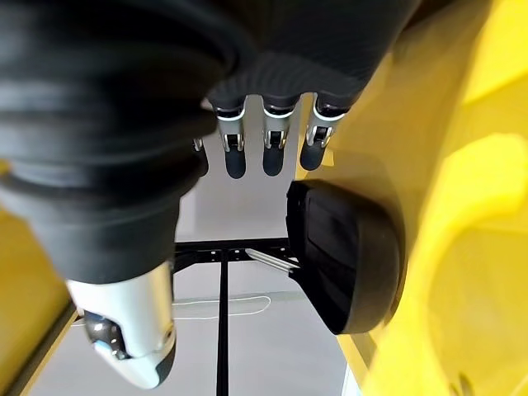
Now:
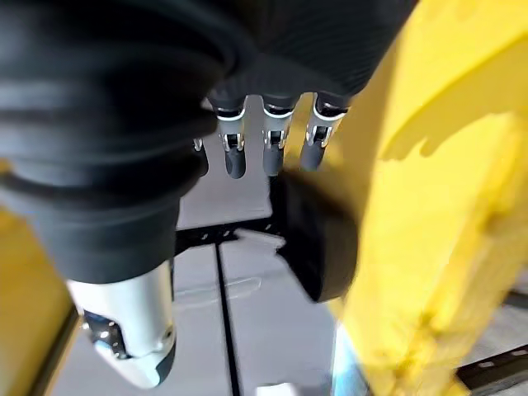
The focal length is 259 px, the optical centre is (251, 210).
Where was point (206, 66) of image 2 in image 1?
on the gripper
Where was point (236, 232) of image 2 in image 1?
[244, 253]
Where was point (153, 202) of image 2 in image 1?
on the gripper
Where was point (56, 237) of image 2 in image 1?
on the gripper
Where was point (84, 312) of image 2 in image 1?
on the gripper
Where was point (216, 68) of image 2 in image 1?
on the gripper
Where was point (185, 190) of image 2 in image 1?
on the gripper
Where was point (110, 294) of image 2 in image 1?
on the gripper
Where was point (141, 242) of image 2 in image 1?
on the gripper
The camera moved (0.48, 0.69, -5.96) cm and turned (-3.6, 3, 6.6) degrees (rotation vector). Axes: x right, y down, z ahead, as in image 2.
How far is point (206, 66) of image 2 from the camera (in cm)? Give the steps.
Match in image 1: it moves with the camera, so can't triangulate
Estimated depth ≈ 5.2 cm
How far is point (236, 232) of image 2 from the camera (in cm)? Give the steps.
Match in image 1: (244, 253)
Lens distortion: small
With the camera's turn undone = (244, 253) rotated by (3.6, -3, -6.6) degrees = (235, 238)
Parallax in y = 238 − 232 = 6 px, too small to triangulate
Estimated depth ≈ 69.0 cm
